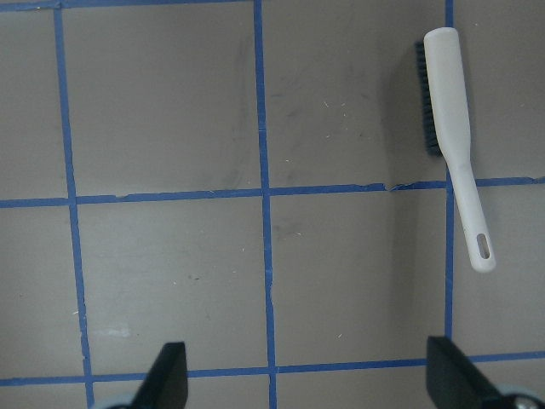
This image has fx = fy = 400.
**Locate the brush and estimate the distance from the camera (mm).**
(451, 137), 449 mm

